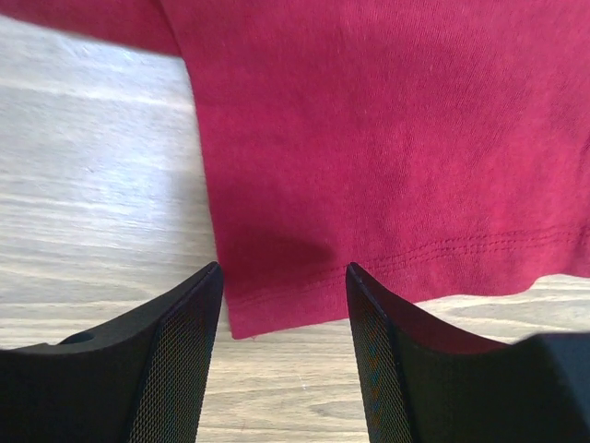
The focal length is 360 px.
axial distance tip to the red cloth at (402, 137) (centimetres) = 4.0
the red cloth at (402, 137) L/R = right
